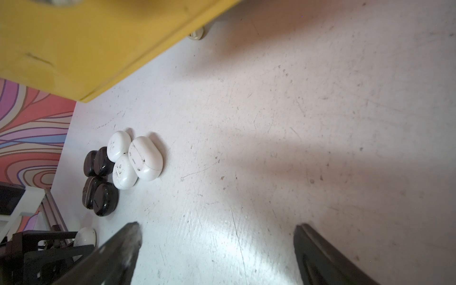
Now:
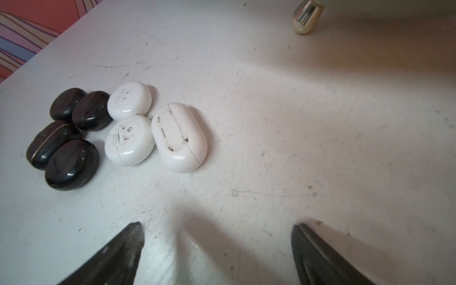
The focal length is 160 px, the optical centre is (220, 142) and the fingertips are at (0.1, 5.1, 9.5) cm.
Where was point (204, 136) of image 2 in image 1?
[157, 152]
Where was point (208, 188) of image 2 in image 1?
[169, 182]
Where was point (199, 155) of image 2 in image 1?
[155, 165]
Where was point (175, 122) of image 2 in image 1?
[137, 151]
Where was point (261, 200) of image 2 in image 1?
[195, 177]
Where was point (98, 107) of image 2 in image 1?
[104, 158]
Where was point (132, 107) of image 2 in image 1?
[119, 150]
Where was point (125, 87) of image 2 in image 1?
[111, 139]
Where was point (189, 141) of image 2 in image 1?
[145, 160]
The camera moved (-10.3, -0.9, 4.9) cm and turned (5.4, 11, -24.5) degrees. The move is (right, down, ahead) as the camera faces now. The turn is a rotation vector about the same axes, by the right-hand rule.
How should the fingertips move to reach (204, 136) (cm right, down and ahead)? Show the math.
In image 1: (157, 152)
Lens distortion: small
Corrected for the turn = (157, 152) rotated by (-5.4, -11, 24.5) degrees = (117, 132)
Parallax in x = 117 - 204 = -87 px
Pixels from centre = 117 - 220 = -103 px
Depth = (focal length · move right - pixels from centre · move ahead) / parallax = (160 · (-10.3) - (-103) · 4.9) / (-87) = (-1648 - (-504.7)) / (-87) = -1143.3 / (-87) = 13.1 cm
Right of the camera = (x - centre x) · depth / focal length = (204 - 220) · 13.1 / 160 = -1.3 cm
Down from the camera = (y - centre y) · depth / focal length = (136 - 142) · 13.1 / 160 = -0.5 cm
From the fingertips = (right, down, depth) - fingertips = (-1.3, -0.5, 13.1) - (0.1, 5.1, 9.5) = (-1.4, -5.6, 3.6) cm
Is that point where the fingertips would close? no
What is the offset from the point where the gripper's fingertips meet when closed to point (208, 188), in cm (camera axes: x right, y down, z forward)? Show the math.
In image 1: (169, 182)
Lens distortion: small
Corrected for the turn = (169, 182) rotated by (-5.4, -11, 24.5) degrees = (114, 168)
Parallax in x = 114 - 208 = -94 px
Pixels from centre = 114 - 220 = -106 px
Depth = (focal length · move right - pixels from centre · move ahead) / parallax = (160 · (-10.3) - (-106) · 4.9) / (-94) = (-1648 - (-519.4)) / (-94) = -1128.6 / (-94) = 12.0 cm
Right of the camera ≈ -0.9 cm
Down from the camera ≈ 3.3 cm
From the fingertips = (right, down, depth) - fingertips = (-0.9, 3.3, 12.0) - (0.1, 5.1, 9.5) = (-1.0, -1.8, 2.5) cm
Is that point where the fingertips would close? no
